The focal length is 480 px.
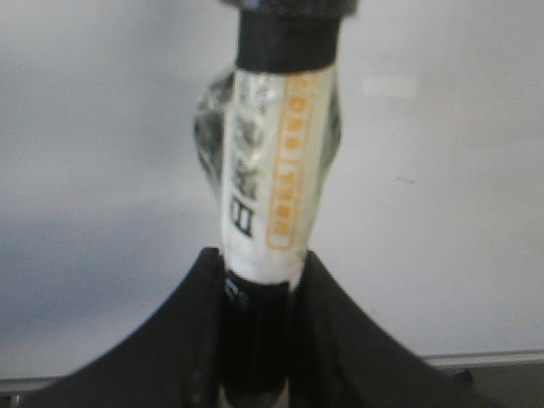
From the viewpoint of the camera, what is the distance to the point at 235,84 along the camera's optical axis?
0.266 ft

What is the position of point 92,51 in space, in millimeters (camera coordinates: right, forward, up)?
(-47, 122, 40)

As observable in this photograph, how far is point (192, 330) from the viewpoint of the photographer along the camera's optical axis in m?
0.08

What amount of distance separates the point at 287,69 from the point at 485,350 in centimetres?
27.9

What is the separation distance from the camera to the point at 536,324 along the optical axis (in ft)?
0.91

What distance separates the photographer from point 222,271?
0.350 feet

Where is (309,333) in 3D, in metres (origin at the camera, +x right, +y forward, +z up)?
(0.007, 0.091, -0.024)

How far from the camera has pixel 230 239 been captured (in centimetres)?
9.6

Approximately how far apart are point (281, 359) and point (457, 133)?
0.10 metres

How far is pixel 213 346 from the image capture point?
0.272 ft

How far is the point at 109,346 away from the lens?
24.4 cm

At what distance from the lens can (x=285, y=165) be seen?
0.08 meters

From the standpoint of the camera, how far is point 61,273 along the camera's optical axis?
0.19 meters

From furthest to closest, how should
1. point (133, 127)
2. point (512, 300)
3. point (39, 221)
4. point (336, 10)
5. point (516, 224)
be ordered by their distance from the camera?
point (512, 300), point (516, 224), point (39, 221), point (133, 127), point (336, 10)

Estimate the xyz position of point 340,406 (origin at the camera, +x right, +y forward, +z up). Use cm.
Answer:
(0.9, 6.9, -2.8)

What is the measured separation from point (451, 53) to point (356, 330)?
0.09 m

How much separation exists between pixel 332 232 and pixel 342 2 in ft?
0.43

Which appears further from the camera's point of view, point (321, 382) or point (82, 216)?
point (82, 216)

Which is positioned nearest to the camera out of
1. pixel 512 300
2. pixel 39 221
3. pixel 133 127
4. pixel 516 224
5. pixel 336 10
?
pixel 336 10

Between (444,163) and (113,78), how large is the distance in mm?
114

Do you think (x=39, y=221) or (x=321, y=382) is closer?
(x=321, y=382)

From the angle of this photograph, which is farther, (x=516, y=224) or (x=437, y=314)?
(x=437, y=314)
